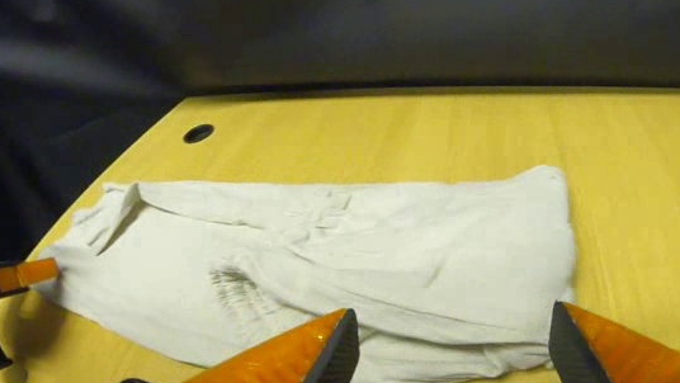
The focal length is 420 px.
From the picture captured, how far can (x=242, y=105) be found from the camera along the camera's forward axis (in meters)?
0.744

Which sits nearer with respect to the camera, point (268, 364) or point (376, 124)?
point (268, 364)

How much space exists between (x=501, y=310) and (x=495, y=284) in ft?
0.073

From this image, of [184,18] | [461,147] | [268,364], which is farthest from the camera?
[184,18]

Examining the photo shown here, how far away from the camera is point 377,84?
2.058 ft

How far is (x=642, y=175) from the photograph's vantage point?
0.353 m

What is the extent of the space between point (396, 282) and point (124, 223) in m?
0.387

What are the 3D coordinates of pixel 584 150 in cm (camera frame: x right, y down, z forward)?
(28.8, -5.1, 41.7)

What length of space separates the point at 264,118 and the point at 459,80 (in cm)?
33.2

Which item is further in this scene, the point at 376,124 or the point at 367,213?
the point at 376,124

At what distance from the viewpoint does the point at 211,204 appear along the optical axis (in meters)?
0.485

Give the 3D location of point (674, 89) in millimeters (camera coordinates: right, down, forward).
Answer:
(523, -176, 463)

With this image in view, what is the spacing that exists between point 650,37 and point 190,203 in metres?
0.683

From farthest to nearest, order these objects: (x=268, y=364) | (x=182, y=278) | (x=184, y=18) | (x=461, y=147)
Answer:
1. (x=184, y=18)
2. (x=461, y=147)
3. (x=182, y=278)
4. (x=268, y=364)

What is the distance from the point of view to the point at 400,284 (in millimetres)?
285

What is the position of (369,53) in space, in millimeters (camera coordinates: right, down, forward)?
(38, -233, 578)

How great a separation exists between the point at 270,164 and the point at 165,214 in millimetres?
167

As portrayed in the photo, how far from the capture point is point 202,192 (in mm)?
511

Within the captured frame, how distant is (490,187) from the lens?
373 mm

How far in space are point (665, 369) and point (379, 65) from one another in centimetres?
58.2

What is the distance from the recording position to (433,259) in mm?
291

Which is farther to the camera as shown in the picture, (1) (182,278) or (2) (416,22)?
(2) (416,22)

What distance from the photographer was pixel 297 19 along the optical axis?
56.2cm
